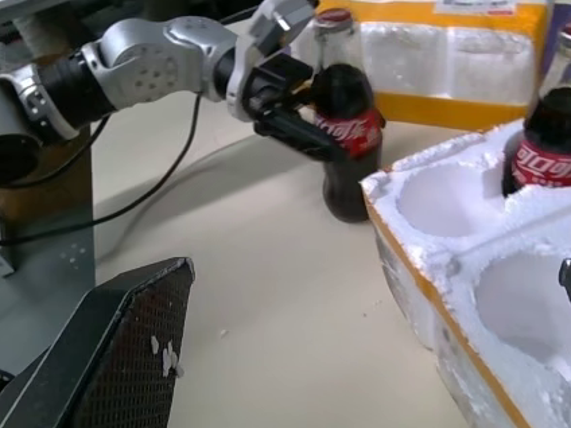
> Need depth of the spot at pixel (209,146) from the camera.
22.3 inches or so.
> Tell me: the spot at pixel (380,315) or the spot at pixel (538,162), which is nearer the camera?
The closer one is the spot at pixel (538,162).
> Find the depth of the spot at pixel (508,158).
It's about 14.2 inches away.
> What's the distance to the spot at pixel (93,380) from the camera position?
The camera is 2.4 inches from the spot at pixel (93,380).
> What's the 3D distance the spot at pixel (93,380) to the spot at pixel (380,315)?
roughly 13.5 inches
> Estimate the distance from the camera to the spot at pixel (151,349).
It's 3.1 inches away.
